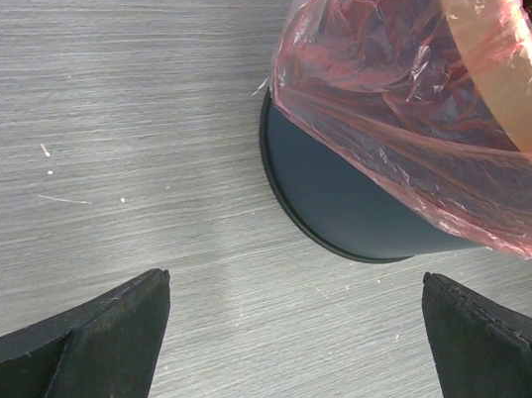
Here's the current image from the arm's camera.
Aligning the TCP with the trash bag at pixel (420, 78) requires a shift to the right.
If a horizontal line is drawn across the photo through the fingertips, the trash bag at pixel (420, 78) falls above it.
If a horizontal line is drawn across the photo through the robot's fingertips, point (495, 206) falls above it.
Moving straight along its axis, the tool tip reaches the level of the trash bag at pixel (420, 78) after 0.080 meters.
